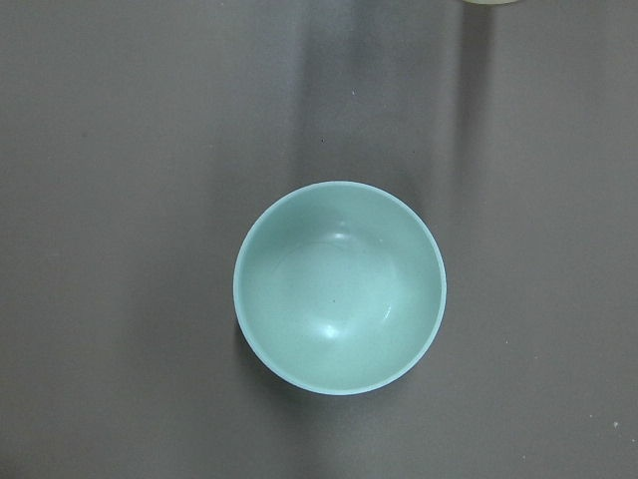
* **the spot at pixel (603, 435) z distance from camera:** 341 mm.
* **the spot at pixel (537, 136) depth (from camera):** 355 mm.
* **the spot at pixel (355, 224) observed depth:** 334 mm.
* **distance from camera to the spot at pixel (172, 203):** 350 mm.
* **the spot at pixel (585, 337) z distance from camera:** 345 mm.
* **sensor-to-spot at pixel (29, 49) distance:** 357 mm.
* **distance camera to the spot at pixel (324, 448):** 340 mm.
